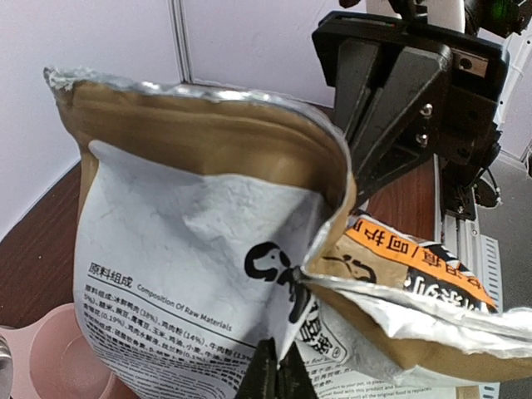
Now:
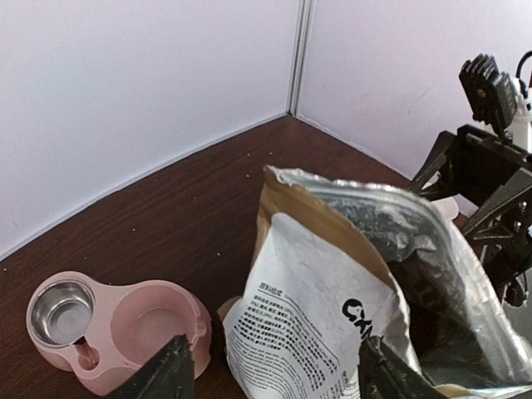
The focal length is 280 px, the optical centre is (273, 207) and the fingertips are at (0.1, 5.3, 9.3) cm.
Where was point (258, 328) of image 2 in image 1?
[110, 342]
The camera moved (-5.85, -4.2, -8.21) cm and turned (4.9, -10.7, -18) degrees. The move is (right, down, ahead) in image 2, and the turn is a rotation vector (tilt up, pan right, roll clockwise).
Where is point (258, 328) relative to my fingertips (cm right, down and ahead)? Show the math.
In image 1: (110, 342)
Lens distortion: too large to triangulate
Depth by eye ≈ 19.9 cm
Right of the camera ≈ -1.1 cm
Down from the camera ≈ 9.2 cm
Offset = (right, down, depth) - fingertips = (-1.1, 9.2, 19.9) - (0.1, 5.3, 9.3) = (-1.2, 3.9, 10.6) cm
Between the fingers? no
